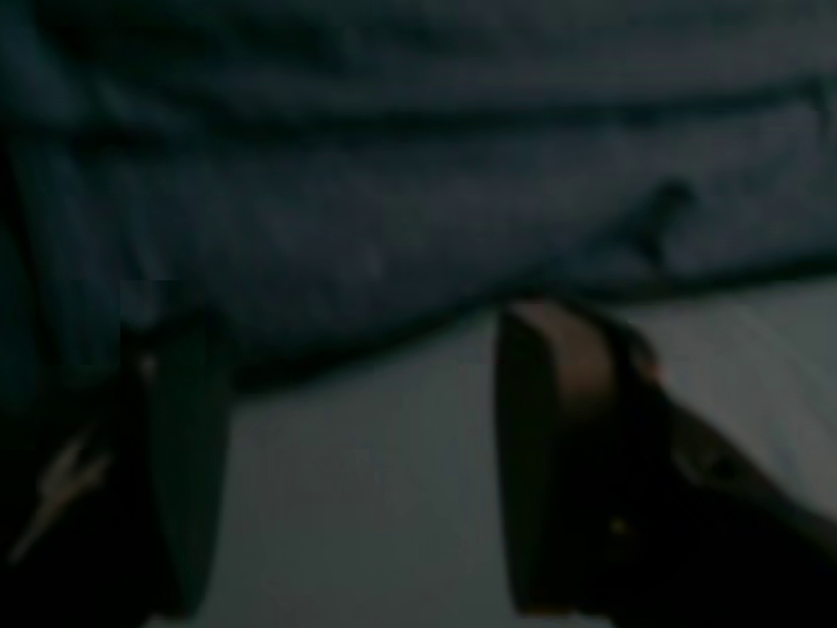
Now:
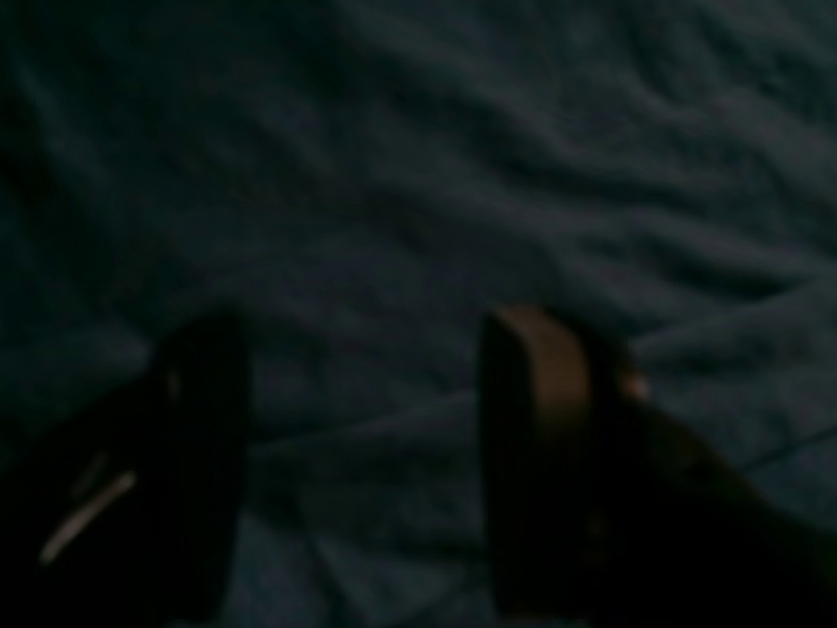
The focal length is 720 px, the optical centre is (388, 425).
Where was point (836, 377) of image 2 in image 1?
hidden
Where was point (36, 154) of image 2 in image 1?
[21, 195]
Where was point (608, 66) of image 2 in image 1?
[475, 170]
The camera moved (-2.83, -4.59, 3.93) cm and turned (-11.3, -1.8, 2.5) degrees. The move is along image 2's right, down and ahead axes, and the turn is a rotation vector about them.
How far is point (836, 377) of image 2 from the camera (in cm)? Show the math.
In image 1: hidden, so can't triangulate
Depth by eye ≈ 21.6 cm
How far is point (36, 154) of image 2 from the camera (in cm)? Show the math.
In image 1: (21, 195)
Lens distortion: small
Corrected for the turn = (21, 195) rotated by (11.3, 1.8, -2.5) degrees = (6, 49)
Shift in y = 49 - 154 = -105 px
Pixels from centre = 49 - 425 = -376 px
Depth = (focal length · move down - pixels from centre · move ahead) / shift = (720 · (-4.59) - (-376) · 3.93) / (-105) = (-3304.8 - (-1477.68)) / (-105) = -1827.12 / (-105) = 17.4 cm
